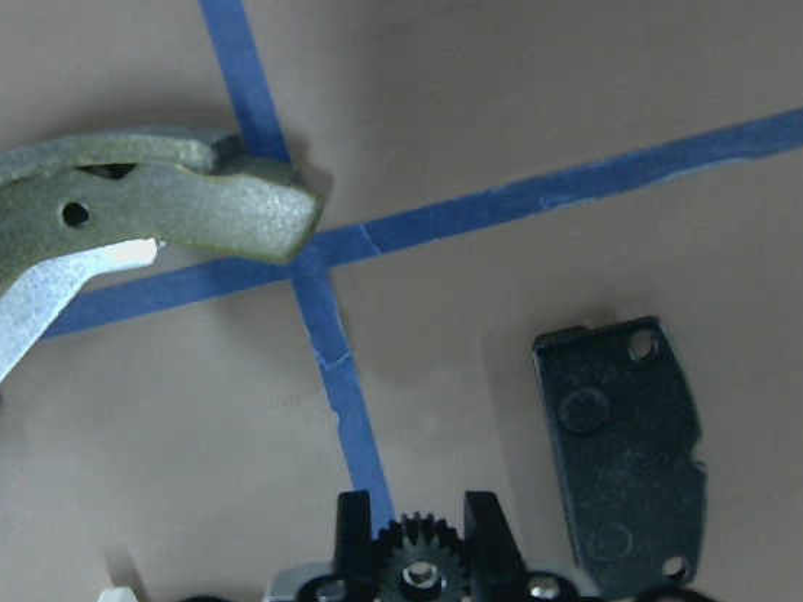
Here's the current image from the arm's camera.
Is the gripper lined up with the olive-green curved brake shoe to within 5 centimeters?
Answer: No.
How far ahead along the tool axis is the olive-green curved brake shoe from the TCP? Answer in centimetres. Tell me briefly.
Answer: 0.7 centimeters ahead.
